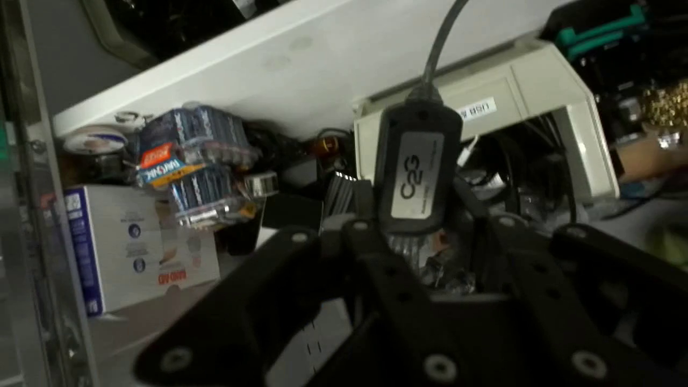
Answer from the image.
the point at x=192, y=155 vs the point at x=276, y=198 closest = The point at x=192, y=155.
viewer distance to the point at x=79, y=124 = 29.6 cm.
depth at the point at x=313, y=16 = 25.2 cm.
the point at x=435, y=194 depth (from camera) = 15.8 cm.
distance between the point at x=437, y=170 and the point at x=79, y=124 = 27.9 cm.
